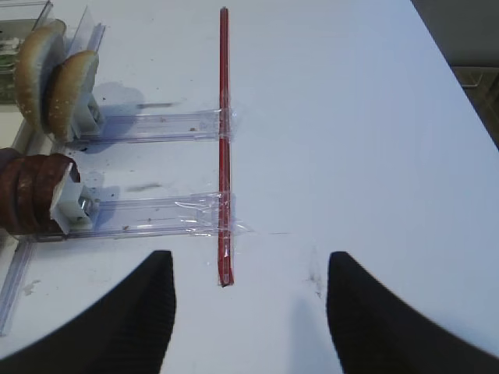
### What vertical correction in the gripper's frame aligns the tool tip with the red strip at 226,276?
Down 11.0 cm

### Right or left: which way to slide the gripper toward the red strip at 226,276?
Left!

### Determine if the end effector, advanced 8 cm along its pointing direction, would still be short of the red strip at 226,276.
yes

